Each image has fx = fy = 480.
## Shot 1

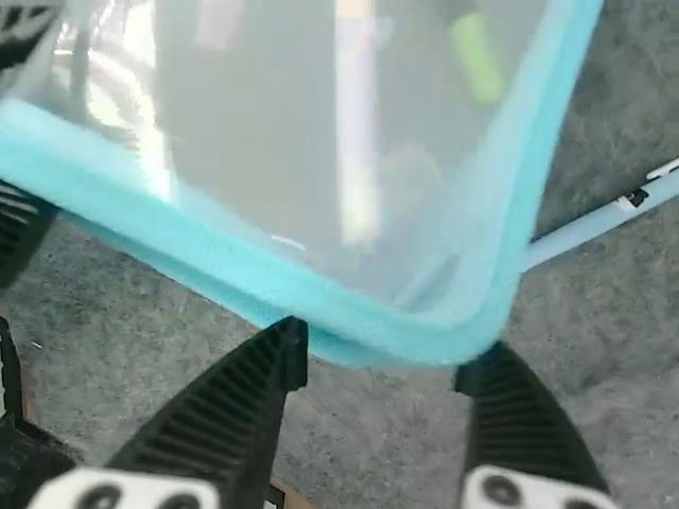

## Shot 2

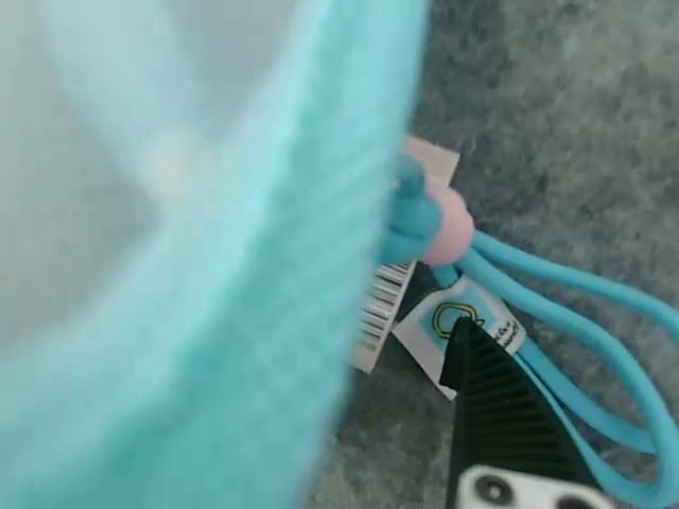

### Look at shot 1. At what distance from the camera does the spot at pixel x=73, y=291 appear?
~9.6 inches

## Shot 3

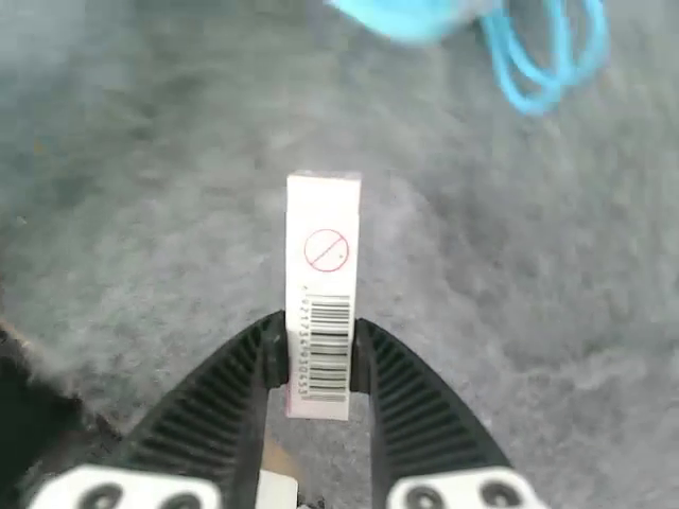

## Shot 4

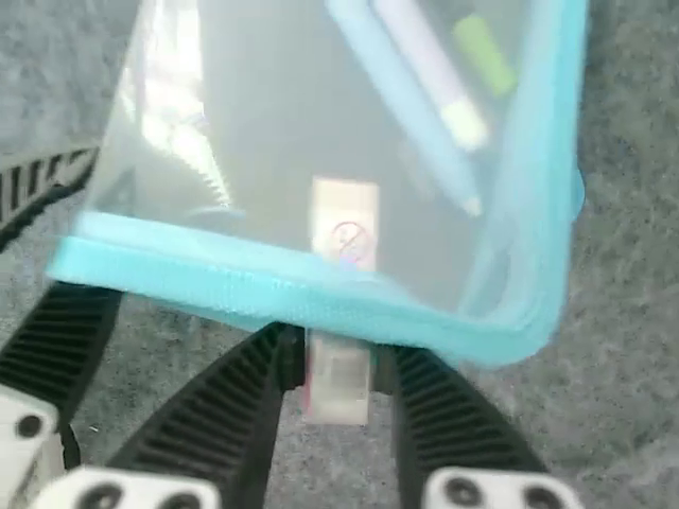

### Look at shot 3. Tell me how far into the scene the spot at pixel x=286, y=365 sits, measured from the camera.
~5.0 inches

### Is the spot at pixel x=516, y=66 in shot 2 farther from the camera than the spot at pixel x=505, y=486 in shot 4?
yes

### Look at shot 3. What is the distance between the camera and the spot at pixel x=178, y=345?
~9.6 inches

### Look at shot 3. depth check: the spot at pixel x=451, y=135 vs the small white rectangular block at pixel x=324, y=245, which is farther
the spot at pixel x=451, y=135

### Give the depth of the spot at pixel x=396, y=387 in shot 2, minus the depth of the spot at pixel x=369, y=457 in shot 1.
-5.2 inches

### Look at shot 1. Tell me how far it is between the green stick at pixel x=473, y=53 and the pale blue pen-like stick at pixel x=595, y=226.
~4.1 inches

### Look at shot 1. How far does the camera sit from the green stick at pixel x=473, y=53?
~8.2 inches

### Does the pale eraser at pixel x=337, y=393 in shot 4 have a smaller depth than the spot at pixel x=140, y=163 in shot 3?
yes

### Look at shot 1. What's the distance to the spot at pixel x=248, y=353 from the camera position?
~4.4 inches

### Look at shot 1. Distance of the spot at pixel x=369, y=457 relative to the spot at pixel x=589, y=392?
~5.0 inches

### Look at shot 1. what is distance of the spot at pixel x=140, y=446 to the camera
~3.2 inches

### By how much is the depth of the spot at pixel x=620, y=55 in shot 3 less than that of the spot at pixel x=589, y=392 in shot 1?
1.7 inches

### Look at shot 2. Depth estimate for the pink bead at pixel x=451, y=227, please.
~5.0 inches

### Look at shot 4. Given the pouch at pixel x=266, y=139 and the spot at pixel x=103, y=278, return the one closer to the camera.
the spot at pixel x=103, y=278

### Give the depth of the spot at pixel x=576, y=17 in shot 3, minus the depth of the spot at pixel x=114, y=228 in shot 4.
3.1 inches

